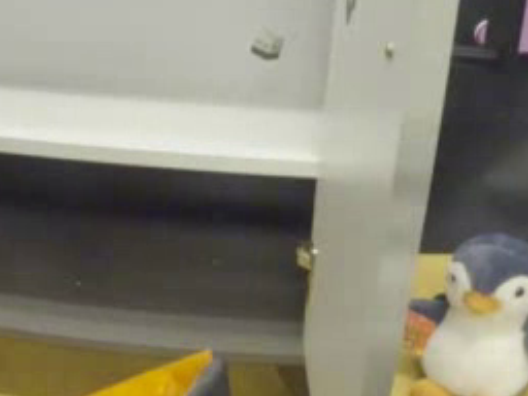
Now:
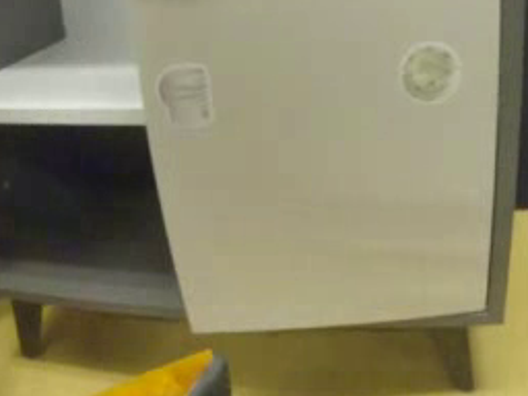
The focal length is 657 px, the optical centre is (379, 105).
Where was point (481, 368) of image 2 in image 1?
out of view
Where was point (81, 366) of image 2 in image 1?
out of view
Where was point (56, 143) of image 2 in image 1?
out of view
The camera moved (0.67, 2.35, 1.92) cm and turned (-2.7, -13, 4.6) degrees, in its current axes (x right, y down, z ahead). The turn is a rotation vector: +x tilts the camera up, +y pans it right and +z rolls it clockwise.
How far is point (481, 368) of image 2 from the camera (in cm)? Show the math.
In image 1: out of view, so can't triangulate
Estimated depth ≈ 64.2 cm
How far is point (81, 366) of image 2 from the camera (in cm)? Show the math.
In image 1: out of view, so can't triangulate
Estimated depth ≈ 63.4 cm
